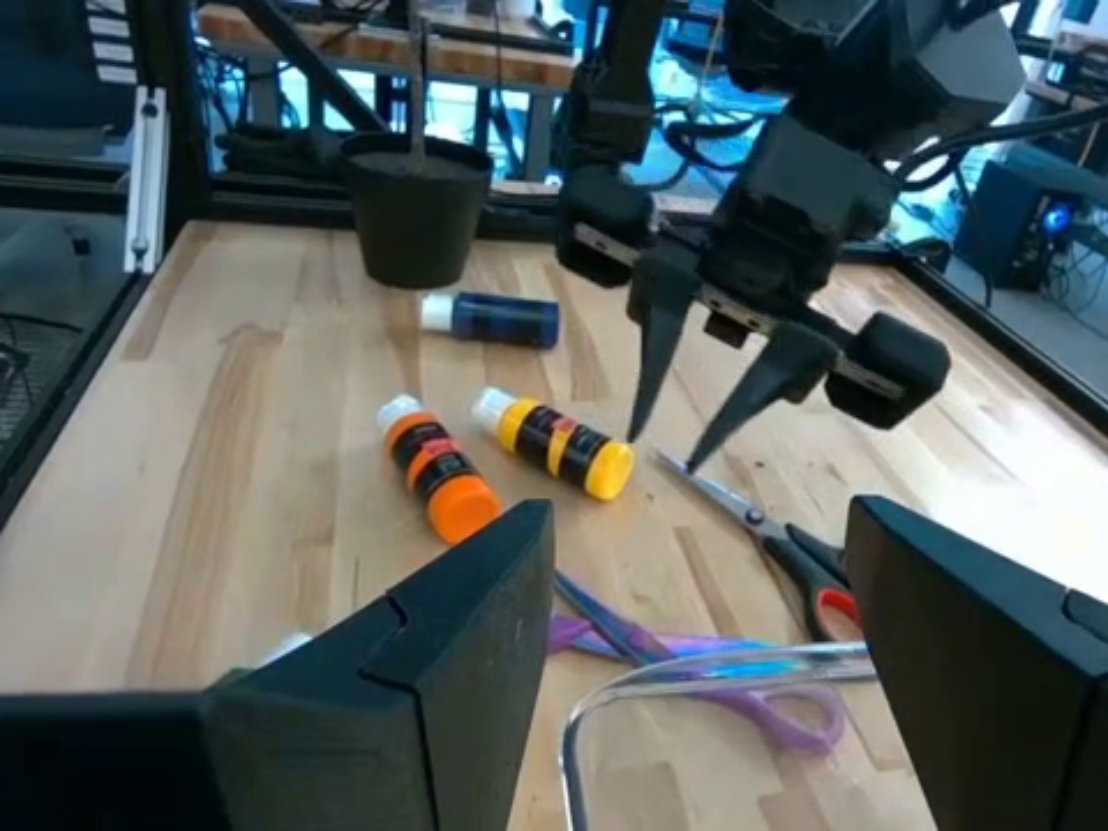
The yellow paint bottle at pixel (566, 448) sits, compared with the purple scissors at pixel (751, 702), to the left in the photo.
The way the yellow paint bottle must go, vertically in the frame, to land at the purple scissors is down.
